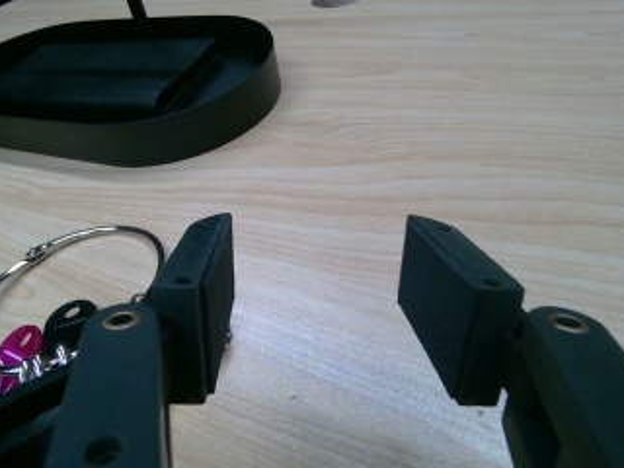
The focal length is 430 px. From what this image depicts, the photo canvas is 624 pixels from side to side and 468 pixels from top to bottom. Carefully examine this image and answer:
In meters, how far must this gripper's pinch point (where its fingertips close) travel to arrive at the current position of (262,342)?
0.059

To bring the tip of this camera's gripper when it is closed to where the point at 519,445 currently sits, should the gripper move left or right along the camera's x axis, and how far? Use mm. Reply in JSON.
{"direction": "right", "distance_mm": 32}

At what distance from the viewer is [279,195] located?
0.707ft

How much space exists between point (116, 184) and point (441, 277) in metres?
0.212

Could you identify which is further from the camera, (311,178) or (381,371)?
(311,178)

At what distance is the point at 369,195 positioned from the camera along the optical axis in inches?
8.19

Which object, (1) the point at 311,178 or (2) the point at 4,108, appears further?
(2) the point at 4,108

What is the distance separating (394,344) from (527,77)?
206 millimetres

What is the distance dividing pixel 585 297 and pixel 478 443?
7.0cm

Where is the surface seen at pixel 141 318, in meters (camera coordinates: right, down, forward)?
(-0.028, 0.014, 0.067)

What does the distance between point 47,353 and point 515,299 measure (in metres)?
0.153

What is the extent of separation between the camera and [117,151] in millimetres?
243

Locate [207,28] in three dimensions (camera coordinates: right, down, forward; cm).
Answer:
(-8.4, -16.6, 33.6)

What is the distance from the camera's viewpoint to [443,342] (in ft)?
0.282

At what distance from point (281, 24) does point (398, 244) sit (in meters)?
0.286

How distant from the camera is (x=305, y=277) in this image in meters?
0.177

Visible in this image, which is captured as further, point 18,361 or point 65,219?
point 65,219

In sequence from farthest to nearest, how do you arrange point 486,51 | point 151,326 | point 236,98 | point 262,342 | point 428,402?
point 486,51, point 236,98, point 262,342, point 428,402, point 151,326

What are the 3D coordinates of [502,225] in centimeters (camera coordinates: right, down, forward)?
(8.1, -0.4, 18.6)

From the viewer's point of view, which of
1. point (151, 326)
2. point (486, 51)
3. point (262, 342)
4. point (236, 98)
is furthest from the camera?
point (486, 51)

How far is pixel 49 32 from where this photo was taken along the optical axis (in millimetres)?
380

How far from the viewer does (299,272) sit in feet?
0.589

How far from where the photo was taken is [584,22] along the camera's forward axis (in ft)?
1.017

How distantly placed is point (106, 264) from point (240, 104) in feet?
0.391

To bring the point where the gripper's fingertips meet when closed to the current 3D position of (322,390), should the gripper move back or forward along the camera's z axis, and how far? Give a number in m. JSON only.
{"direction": "forward", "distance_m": 0.029}

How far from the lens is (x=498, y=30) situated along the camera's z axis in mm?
319

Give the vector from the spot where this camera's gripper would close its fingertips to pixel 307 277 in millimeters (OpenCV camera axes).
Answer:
(-4, 12, 64)
